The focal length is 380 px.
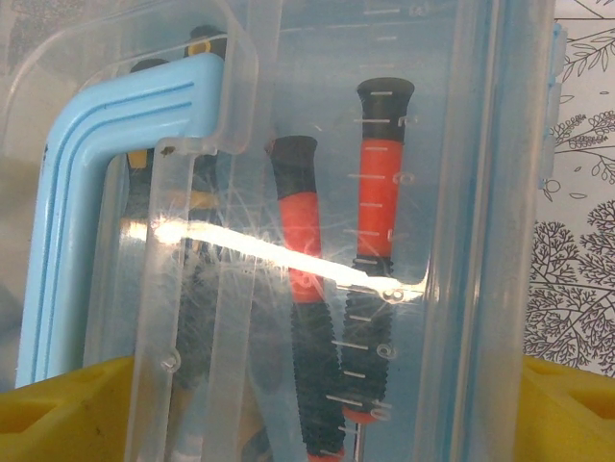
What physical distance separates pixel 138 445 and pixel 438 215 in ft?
0.315

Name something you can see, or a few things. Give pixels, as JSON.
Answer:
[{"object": "clear case", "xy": [481, 242]}, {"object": "red-black screwdrivers", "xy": [380, 174]}]

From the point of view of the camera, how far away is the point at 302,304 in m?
0.107

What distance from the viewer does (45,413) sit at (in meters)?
0.067

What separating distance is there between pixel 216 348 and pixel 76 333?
4.0cm

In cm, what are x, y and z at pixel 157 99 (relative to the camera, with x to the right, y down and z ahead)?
(-3.7, -3.2, 9.1)

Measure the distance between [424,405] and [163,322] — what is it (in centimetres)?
7.1

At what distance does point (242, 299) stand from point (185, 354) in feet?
0.066

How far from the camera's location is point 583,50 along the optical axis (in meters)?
0.168

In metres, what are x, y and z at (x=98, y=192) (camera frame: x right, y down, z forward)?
(-0.058, -0.010, 0.102)

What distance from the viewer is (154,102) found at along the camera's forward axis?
0.091 m

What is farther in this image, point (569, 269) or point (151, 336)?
point (569, 269)

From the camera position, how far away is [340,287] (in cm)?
10.7

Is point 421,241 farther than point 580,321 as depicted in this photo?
No

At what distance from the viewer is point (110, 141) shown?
3.72 inches

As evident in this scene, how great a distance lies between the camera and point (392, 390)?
0.330 feet

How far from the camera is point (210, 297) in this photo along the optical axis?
101mm
